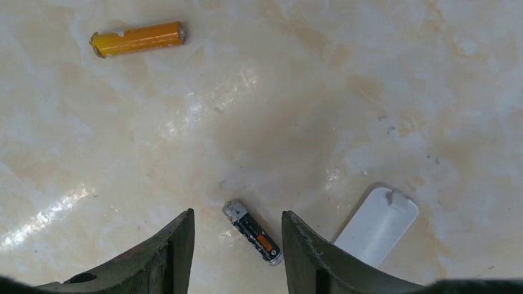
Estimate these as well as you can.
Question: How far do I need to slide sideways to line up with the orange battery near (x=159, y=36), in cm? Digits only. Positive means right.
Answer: -3.5

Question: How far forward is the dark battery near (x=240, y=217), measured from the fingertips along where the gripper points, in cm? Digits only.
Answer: 0.9

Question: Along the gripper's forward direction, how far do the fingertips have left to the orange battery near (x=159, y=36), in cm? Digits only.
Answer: 5.8

